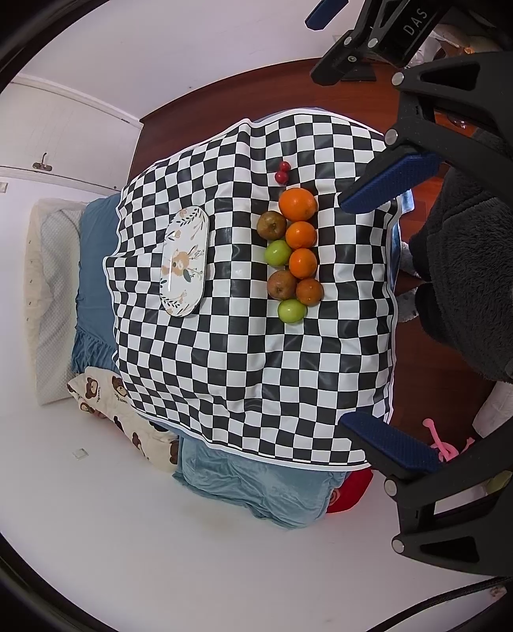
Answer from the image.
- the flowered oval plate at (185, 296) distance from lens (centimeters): 56.7
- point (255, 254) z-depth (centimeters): 51.3
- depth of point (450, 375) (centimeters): 96.9
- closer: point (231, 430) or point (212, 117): point (231, 430)
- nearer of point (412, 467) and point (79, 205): point (412, 467)
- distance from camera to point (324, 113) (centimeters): 42.0
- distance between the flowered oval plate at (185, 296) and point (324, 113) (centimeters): 57.2
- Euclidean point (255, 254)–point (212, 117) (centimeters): 167.3
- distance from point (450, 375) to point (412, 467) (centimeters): 129.4
